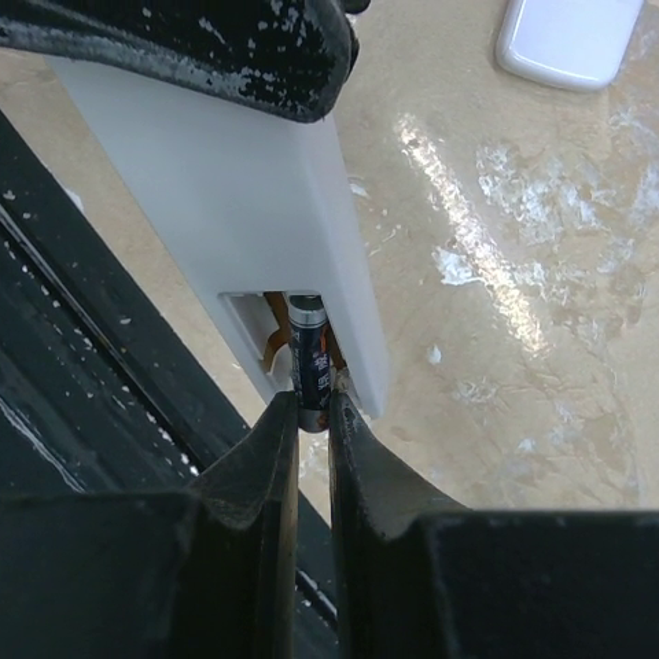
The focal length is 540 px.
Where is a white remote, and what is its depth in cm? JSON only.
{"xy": [566, 44], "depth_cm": 23.1}
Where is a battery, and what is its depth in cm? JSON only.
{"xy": [310, 350], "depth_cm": 13.2}
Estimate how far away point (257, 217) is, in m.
0.097
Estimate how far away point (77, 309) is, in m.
0.290
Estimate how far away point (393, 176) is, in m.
0.265
